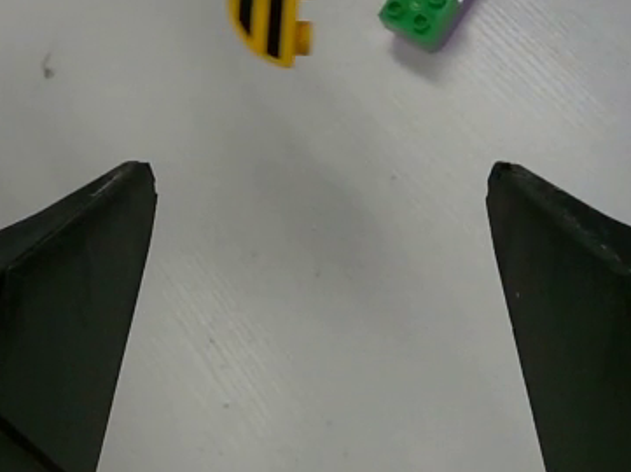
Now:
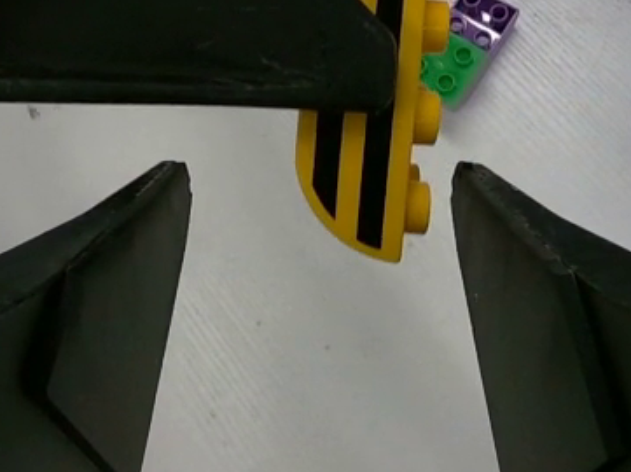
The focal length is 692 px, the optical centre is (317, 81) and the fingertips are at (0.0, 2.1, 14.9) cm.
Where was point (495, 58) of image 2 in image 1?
[470, 6]
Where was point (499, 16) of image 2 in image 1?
out of view
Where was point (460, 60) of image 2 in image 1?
[433, 1]
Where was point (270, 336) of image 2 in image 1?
[264, 266]
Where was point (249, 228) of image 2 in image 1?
[239, 166]
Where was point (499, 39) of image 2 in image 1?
out of view
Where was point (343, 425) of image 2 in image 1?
[333, 346]
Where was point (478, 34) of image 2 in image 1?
out of view
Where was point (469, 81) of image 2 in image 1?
[444, 23]
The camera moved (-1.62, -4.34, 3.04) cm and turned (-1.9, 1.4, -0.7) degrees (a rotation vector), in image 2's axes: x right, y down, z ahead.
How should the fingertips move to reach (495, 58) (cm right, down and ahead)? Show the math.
Match in image 1: (470, 6)
Lens distortion: small
Without the rotation = (470, 6) rotated by (1.9, -1.4, 0.7) degrees = (454, -15)
Disparity in y = -15 - 58 = -73 px
Pixels from centre = -15 - 81 = -96 px
Depth = (focal length · move down - pixels from centre · move ahead) / disparity = (692 · (-4.34) - (-96) · 3.04) / (-73) = (-3003.28 - (-291.84)) / (-73) = -2711.44 / (-73) = 37.1 cm
Right of the camera = (x - centre x) · depth / focal length = (495 - 317) · 37.1 / 692 = 9.5 cm
Down from the camera = (y - centre y) · depth / focal length = (58 - 81) · 37.1 / 692 = -1.2 cm
Offset = (right, down, depth) - fingertips = (9.5, -1.2, 37.1) - (0.0, 2.1, 14.9) = (9.5, -3.3, 22.2) cm
Would closing now pinch that exact spot? no
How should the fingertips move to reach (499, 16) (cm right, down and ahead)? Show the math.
Match in image 1: out of view, so can't triangulate
Depth ≈ 35.6 cm
Right of the camera = (x - centre x) · depth / focal length = (499 - 317) · 35.6 / 692 = 9.4 cm
Down from the camera = (y - centre y) · depth / focal length = (16 - 81) · 35.6 / 692 = -3.3 cm
Offset = (right, down, depth) - fingertips = (9.4, -3.3, 35.6) - (0.0, 2.1, 14.9) = (9.4, -5.4, 20.7) cm
Would closing now pinch that exact spot? no
